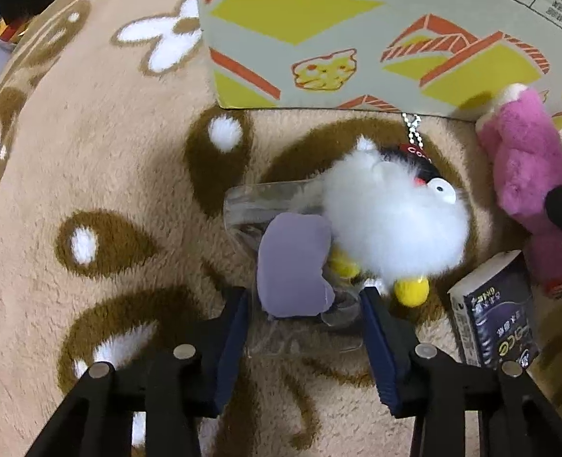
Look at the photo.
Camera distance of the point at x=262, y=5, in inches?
That's 3.1 inches.
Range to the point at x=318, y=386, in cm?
That's 12.1 centimeters.
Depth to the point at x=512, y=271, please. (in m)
Maybe 0.106 meters.
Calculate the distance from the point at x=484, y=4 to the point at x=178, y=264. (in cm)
I'd say 16.3 centimeters.
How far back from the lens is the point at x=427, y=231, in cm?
The depth is 9.5 centimeters.
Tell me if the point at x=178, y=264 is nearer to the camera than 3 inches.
no
